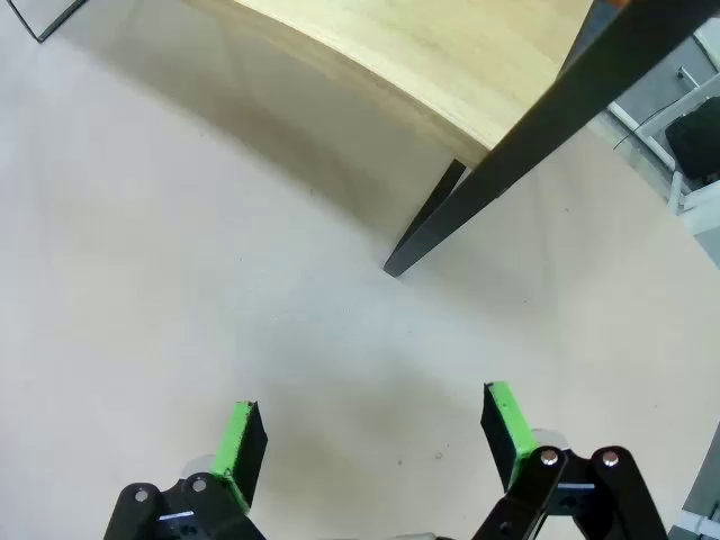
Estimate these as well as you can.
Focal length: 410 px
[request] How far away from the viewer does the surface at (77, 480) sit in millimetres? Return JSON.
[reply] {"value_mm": 220}
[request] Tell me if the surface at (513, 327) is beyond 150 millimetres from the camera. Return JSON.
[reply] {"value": true}
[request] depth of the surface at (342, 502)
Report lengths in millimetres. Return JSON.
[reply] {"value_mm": 218}
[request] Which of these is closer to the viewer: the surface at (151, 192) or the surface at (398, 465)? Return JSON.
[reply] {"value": "surface at (398, 465)"}
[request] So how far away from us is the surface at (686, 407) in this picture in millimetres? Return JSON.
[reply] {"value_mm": 218}
